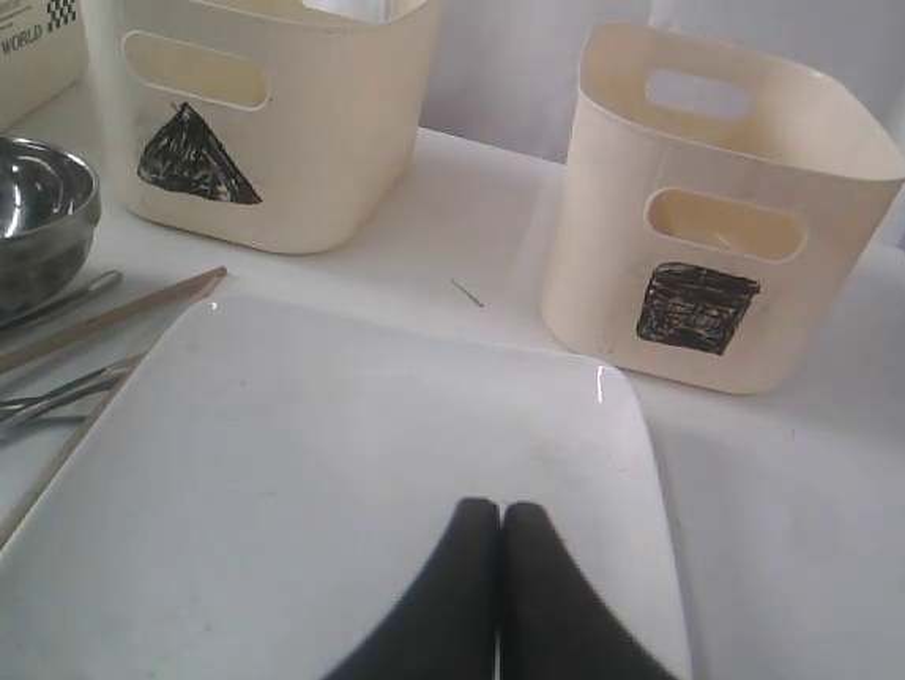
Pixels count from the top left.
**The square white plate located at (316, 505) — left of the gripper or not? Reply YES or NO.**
YES

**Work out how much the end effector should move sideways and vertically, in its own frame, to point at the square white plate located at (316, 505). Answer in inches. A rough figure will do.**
left 2 inches, down 3 inches

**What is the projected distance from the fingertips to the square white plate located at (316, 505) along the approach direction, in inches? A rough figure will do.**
5 inches

